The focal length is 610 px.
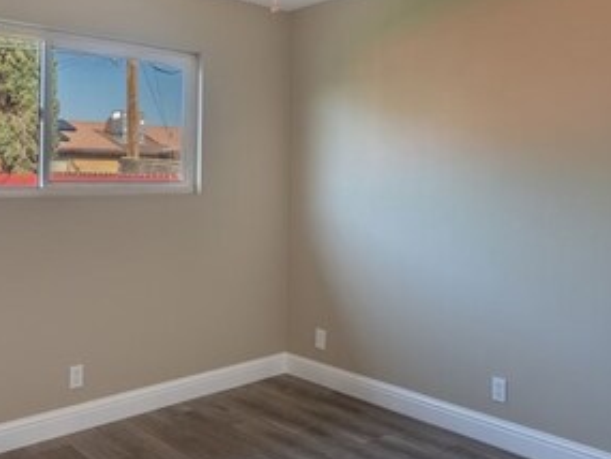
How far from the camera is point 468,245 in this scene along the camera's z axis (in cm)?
331

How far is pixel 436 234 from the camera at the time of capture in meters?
3.45

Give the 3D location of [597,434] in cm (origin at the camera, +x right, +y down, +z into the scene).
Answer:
(132, 92, 292)

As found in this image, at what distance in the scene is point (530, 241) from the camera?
307cm

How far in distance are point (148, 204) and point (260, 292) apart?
3.48ft

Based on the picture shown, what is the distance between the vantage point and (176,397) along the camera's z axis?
3724mm

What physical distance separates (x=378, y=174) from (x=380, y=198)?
0.14 metres

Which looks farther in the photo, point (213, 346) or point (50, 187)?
point (213, 346)

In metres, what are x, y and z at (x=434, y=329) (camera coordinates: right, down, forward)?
(0.72, 0.54, 3.49)

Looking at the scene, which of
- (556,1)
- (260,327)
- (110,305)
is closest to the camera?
(556,1)

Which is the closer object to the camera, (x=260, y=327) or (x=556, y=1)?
(x=556, y=1)

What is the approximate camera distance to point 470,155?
327cm

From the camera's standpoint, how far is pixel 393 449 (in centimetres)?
322

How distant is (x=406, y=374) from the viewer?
12.0ft

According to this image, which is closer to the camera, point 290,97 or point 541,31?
point 541,31

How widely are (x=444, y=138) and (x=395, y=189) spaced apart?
1.45 ft

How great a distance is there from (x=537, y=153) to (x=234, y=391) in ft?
7.63

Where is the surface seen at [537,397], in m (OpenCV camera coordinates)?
(1.13, 0.81, 3.11)

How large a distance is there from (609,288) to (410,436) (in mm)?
1284

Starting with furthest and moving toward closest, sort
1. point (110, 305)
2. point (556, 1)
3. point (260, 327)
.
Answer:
point (260, 327) → point (110, 305) → point (556, 1)

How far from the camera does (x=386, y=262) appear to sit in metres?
3.70

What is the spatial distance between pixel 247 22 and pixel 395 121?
1.22m

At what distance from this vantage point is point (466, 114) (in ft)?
10.7
